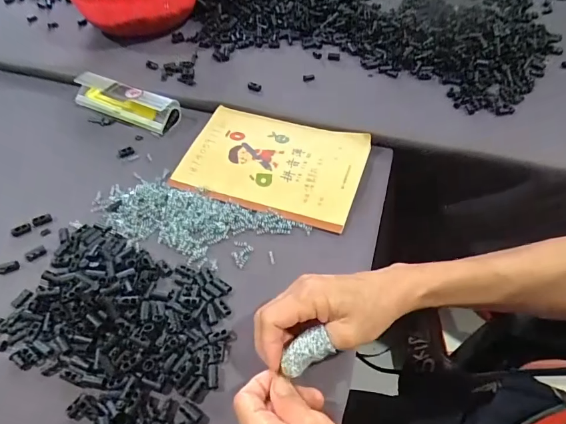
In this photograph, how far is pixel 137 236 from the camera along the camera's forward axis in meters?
0.416

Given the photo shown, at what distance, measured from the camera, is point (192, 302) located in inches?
13.95

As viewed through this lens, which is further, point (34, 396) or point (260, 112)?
point (260, 112)

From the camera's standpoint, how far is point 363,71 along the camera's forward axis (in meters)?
0.585

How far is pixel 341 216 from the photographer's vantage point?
421mm

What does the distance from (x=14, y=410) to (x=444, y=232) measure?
1.692ft

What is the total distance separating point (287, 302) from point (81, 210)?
281 millimetres

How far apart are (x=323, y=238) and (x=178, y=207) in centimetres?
16.2

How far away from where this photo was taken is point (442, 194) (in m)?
0.504

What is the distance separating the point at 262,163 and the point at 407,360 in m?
0.299

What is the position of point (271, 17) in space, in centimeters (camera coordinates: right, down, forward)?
(-1.9, -32.8, 66.3)

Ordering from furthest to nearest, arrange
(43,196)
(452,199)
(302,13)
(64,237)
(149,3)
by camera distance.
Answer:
(302,13), (149,3), (452,199), (43,196), (64,237)

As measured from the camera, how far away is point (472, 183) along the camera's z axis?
483mm

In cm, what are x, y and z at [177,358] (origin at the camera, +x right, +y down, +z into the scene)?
(-8.8, 12.2, 32.8)

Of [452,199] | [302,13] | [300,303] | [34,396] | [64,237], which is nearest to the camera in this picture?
[300,303]

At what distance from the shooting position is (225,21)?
2.178 feet

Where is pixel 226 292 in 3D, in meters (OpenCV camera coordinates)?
(-0.053, 0.075, 0.370)

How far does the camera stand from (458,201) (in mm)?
510

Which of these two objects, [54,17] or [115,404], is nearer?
[115,404]

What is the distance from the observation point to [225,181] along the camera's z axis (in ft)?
1.508

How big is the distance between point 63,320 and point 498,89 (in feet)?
1.944

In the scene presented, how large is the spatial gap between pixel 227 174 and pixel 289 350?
237 mm

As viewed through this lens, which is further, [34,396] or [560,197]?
[560,197]
